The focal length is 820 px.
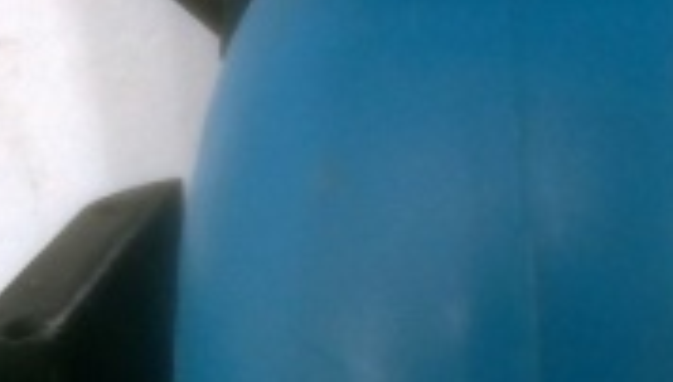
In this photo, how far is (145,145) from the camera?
0.285m

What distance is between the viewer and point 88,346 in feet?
0.253

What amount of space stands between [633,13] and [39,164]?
0.263 meters

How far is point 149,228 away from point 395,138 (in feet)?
0.137

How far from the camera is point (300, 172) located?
6.2cm

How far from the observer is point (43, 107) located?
28.7 centimetres

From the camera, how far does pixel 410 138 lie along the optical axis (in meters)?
0.060

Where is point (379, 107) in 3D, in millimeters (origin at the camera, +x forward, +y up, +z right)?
(62, 6, 3)

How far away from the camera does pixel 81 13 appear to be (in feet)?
0.901

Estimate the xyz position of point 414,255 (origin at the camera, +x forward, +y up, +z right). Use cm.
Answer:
(5.8, -0.5, 0.6)

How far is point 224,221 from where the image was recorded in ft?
0.215

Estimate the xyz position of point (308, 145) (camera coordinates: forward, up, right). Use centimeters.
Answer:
(6.3, 0.3, -0.2)

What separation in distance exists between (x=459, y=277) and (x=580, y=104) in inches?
0.62

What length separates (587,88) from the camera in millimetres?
60

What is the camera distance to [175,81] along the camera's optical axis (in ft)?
0.909

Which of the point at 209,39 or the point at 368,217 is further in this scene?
the point at 209,39
